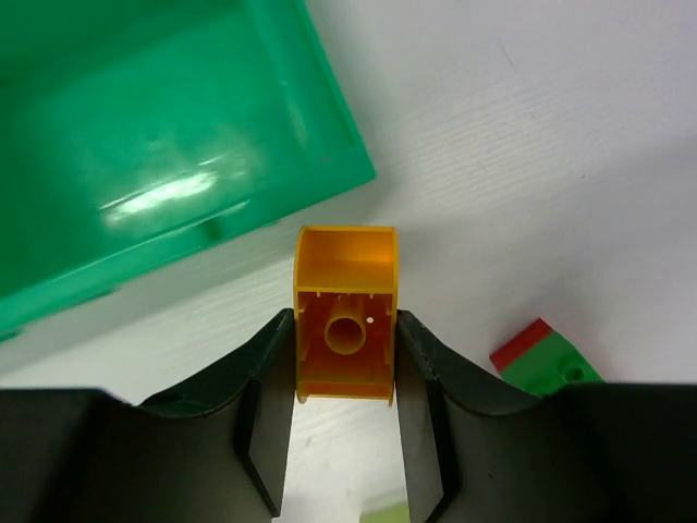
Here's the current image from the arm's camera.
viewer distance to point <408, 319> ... 13.1 cm
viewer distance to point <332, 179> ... 15.7 cm
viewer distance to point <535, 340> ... 19.3 cm
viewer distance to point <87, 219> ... 21.3 cm
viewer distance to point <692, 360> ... 20.2 cm
